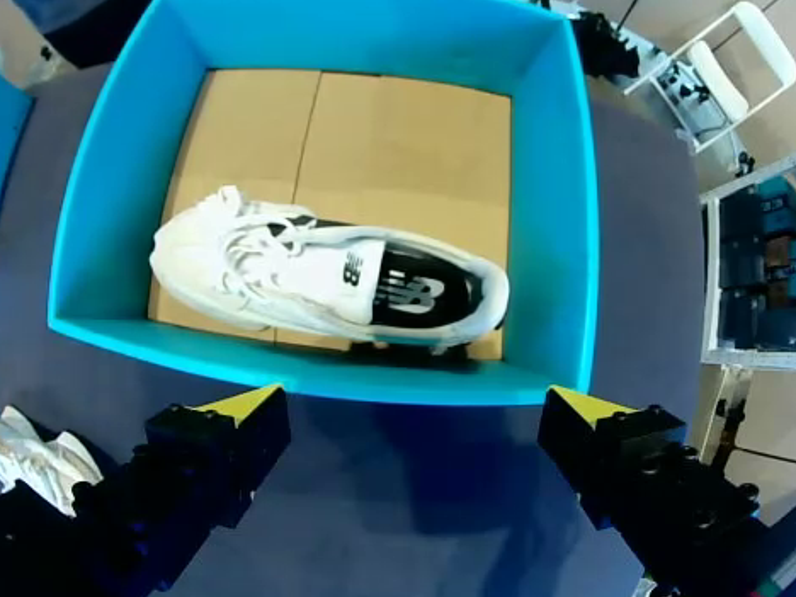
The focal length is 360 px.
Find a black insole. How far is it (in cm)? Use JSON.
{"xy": [424, 293], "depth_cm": 27.5}
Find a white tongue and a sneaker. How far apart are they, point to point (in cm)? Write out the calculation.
White tongue: at (330, 276), depth ≈ 21.7 cm
Sneaker: at (254, 264), depth ≈ 22.5 cm
Gap in the image plane ≈ 5.7 cm
Depth gap = 22.5 − 21.7 = 0.8 cm
Total distance = √(gap in the image plane² + depth gap²) = √(5.7² + 0.8²) = 5.8 cm
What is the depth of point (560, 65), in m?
0.247
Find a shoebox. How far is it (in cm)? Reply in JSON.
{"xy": [429, 38], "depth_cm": 28.6}
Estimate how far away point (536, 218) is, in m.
0.288
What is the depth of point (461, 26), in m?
0.266
